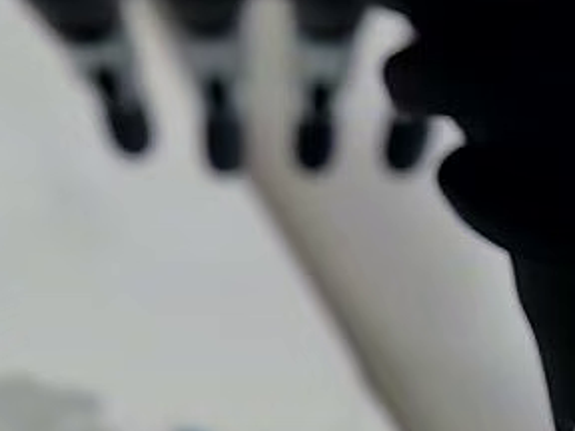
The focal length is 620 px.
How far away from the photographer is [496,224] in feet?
0.24

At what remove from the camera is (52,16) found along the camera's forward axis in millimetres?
106

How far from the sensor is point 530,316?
0.08 m

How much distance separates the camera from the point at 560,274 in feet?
0.24

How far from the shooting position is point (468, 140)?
0.07 m
